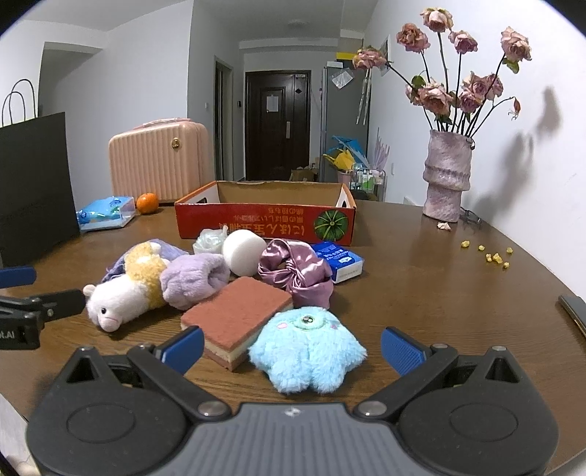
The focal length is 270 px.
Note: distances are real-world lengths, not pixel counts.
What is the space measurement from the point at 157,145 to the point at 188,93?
2.463 metres

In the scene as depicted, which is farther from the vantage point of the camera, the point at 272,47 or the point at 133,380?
the point at 272,47

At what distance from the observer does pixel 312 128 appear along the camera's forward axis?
176.47 inches

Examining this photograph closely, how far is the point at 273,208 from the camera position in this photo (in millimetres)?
451

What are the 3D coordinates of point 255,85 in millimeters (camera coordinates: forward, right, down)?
(4122, -695, -3238)

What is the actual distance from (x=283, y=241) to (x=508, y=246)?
1.883ft

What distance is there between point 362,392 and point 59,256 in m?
0.625

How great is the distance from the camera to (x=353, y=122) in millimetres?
2817

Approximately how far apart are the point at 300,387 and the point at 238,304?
0.348 feet

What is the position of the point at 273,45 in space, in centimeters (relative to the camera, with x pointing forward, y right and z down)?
(349.4, -34.1, -370.4)

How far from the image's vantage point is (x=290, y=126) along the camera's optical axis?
4.487 metres

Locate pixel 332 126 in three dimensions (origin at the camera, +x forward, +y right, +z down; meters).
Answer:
(2.856, 0.445, -1.594)

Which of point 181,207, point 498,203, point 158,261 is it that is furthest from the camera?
point 498,203

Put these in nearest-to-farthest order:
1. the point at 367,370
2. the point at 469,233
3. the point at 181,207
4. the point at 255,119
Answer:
the point at 367,370 → the point at 181,207 → the point at 469,233 → the point at 255,119

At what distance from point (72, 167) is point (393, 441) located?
171.22 inches

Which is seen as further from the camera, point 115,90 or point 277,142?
point 277,142

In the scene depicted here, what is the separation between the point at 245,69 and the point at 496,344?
5.289m

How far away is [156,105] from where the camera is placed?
7.867ft

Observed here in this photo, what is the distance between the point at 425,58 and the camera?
40.83 inches

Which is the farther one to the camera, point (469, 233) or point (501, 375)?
point (469, 233)

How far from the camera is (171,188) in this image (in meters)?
0.690

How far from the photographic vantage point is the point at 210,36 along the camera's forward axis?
96.16 inches

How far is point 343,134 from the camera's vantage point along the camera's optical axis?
289.2 centimetres
